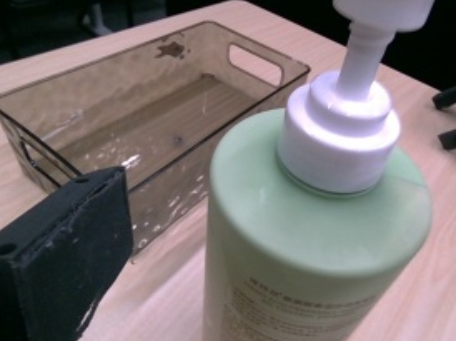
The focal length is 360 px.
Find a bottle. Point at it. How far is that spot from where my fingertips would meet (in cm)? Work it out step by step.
Where the fingertips would meet: pixel (305, 183), depth ~ 11.4 cm
Bottle: pixel (320, 198), depth ~ 11.2 cm
Forward = object depth - fingertip depth = 11.2 - 11.4 = -0.2 cm
Right of the fingertips ~ 0.5 cm
Down from the fingertips ~ 0.5 cm
Total distance = sqrt(forward**2 + right**2 + down**2) = sqrt((-0.2)**2 + 0.5**2 + 0.5**2) = 0.7 cm
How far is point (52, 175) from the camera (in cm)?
28.1
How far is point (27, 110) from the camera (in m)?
0.31
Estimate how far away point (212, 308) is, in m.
0.16
